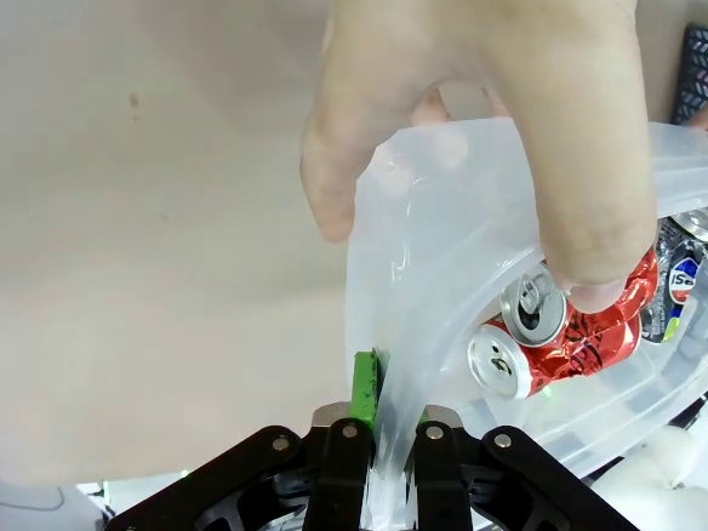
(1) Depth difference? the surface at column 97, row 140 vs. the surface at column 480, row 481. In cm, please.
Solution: 16.0 cm
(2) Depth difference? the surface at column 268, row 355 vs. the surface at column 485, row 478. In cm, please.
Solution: 31.9 cm
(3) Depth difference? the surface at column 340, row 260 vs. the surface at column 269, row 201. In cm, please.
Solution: 5.2 cm
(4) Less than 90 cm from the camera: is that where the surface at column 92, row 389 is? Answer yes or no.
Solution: yes
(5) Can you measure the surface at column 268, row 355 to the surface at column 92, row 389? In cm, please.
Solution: 18.4 cm
